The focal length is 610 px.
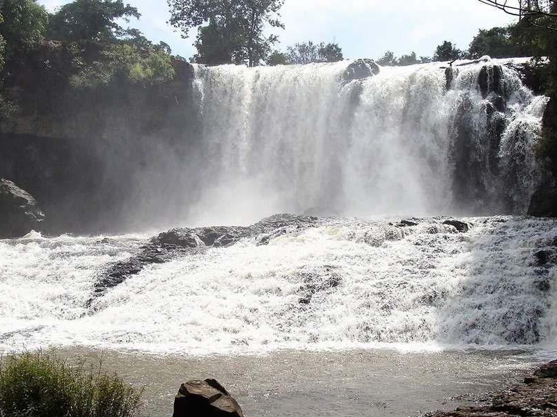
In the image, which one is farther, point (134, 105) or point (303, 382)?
point (134, 105)

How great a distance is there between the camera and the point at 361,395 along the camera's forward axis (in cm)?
944

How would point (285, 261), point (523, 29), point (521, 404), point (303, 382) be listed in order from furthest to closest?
point (523, 29) > point (285, 261) > point (303, 382) > point (521, 404)

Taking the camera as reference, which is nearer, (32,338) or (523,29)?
(32,338)

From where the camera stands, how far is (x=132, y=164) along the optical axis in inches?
1393

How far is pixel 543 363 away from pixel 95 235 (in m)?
26.0

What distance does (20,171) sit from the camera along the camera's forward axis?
32368mm

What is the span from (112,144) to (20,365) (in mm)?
29448

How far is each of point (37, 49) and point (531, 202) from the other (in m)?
26.7

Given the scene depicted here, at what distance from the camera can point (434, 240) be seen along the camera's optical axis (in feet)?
59.0

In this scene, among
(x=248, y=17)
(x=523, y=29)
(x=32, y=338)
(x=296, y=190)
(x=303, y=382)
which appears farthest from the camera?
(x=248, y=17)

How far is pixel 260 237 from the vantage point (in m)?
21.2

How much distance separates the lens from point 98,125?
34.0 metres

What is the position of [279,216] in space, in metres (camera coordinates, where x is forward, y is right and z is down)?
(24.76, 0.04, 0.32)

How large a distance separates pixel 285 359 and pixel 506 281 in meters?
6.20

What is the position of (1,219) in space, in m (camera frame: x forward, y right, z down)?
(28.45, -12.94, 0.54)

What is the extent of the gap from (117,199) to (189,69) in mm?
8665

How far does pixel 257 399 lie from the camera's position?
932 cm

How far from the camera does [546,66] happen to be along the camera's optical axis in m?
23.3

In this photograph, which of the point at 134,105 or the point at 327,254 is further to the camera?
the point at 134,105

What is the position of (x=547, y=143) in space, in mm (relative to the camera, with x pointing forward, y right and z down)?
(22623, 9813, -2375)

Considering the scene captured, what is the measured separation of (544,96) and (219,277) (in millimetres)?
15866

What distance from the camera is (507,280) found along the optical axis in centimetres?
1483
